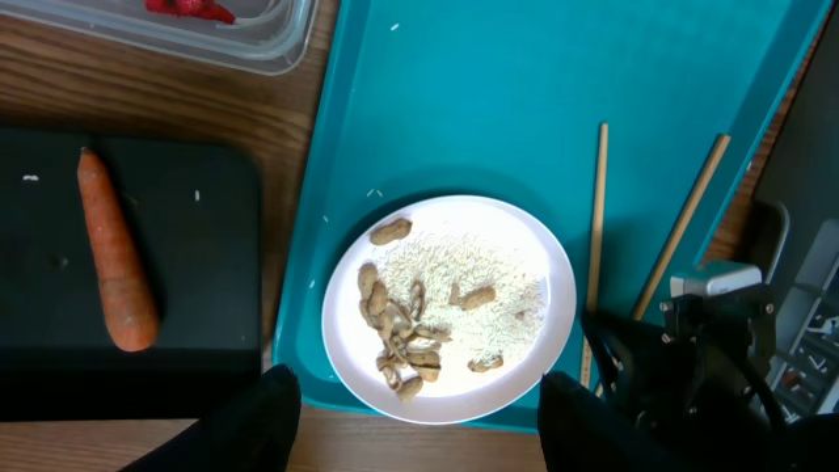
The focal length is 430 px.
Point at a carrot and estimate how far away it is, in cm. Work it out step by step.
Location: (133, 321)
Opposite edges: (81, 153), (140, 349)
Apparent span = sqrt((140 - 81)^2 + (349 - 153)^2) = 205 px
Actual span ≈ 12.6 cm
Distance from the camera = focal length * actual span / apparent span = 430 * 12.6 / 205 = 26.4 cm
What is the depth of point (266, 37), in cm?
24.9
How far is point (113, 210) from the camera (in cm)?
25.6
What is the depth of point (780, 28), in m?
0.29
